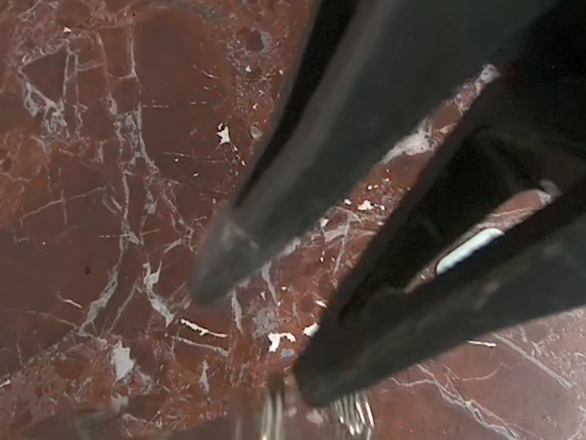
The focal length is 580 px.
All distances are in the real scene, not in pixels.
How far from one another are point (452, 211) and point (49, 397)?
1.083 feet

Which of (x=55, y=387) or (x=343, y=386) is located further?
(x=55, y=387)

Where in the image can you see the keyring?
(274,431)

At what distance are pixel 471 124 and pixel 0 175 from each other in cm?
39.2

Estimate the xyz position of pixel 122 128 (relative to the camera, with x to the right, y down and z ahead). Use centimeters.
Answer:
(-12.7, -6.4, 42.0)

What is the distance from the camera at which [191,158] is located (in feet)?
1.33

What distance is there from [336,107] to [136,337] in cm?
32.6

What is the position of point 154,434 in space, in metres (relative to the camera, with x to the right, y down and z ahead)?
(-0.085, 0.120, 0.354)

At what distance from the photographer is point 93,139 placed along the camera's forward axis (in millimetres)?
421

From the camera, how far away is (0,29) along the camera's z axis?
0.46m

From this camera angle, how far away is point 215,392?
0.36 metres

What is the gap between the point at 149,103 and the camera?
1.388 feet

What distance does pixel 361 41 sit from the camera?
0.248 feet

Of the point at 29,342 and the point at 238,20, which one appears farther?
the point at 238,20

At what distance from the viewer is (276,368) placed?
0.36 meters

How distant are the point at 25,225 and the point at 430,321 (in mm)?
380

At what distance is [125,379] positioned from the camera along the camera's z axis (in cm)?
36.9

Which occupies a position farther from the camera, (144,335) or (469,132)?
(144,335)
